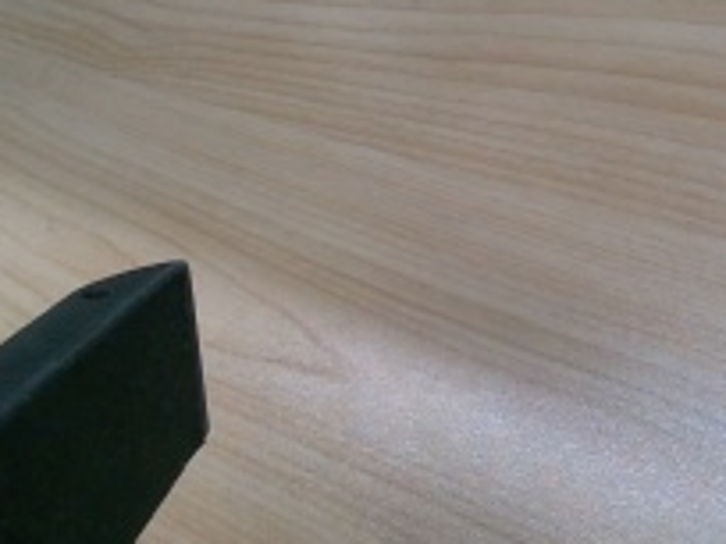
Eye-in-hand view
What's the depth of the spot at pixel (510, 275) in this frame? Roughly is fine. Say it as you would aloud. one hundred seventy-eight millimetres
Please tell me the depth of the spot at pixel (80, 517) as seen from the camera. Roughly is fine. Say it as you would aloud. seventy-three millimetres
depth check: the spot at pixel (33, 19) beyond the spot at pixel (542, 353)? True or false? true
Measure the spot at pixel (33, 19) to the spot at pixel (80, 517), straight line. Roughly is fine. Say it as you would aloud. two hundred fifty-seven millimetres
Is the camera more than 400 millimetres away from the spot at pixel (104, 257)? True or false? false
i need the depth for the spot at pixel (218, 264)
Roughly is fine. Say it as you would aloud. two hundred millimetres
